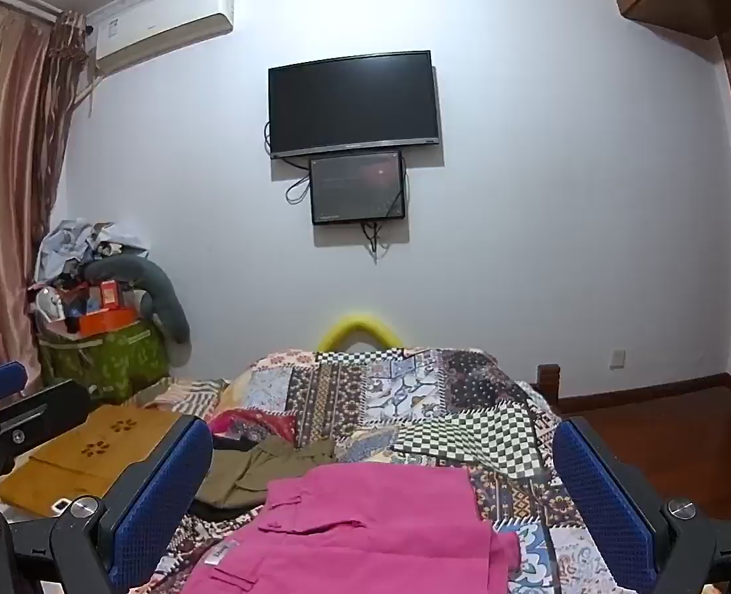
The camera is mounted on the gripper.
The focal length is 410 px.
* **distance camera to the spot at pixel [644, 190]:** 1.57 m
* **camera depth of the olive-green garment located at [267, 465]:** 0.68 m
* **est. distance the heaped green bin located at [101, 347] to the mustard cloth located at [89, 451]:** 0.86 m
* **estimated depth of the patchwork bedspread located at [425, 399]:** 0.86 m
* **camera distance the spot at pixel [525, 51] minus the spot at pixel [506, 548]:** 1.15 m
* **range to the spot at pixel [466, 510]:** 0.51 m
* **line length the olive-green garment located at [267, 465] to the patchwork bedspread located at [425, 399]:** 0.37 m
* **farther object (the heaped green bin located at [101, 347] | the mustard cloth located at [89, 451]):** the heaped green bin
